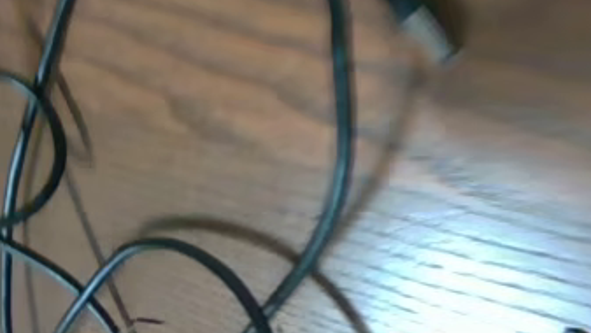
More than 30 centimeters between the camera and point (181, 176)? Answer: No
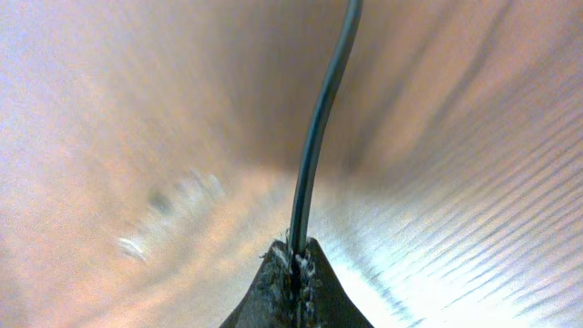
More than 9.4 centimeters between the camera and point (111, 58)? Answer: Yes
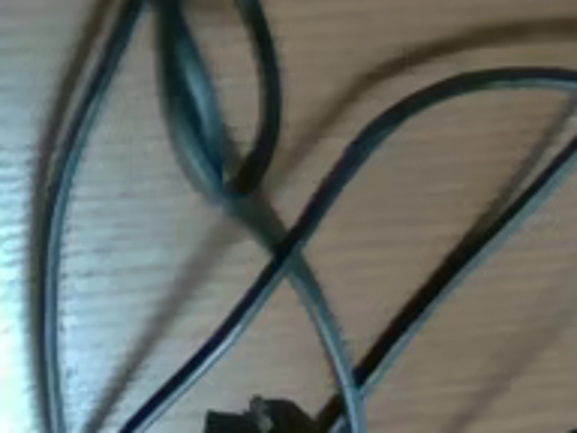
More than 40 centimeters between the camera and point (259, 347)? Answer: No
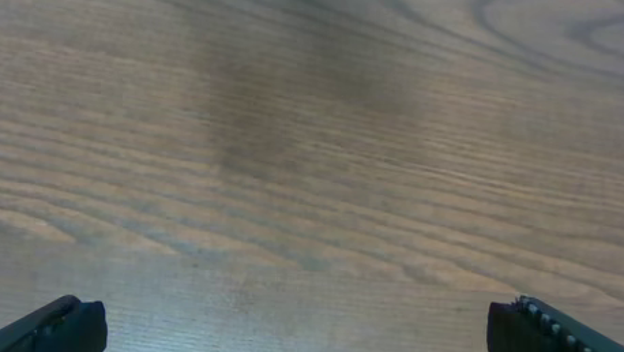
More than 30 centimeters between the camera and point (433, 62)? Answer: Yes
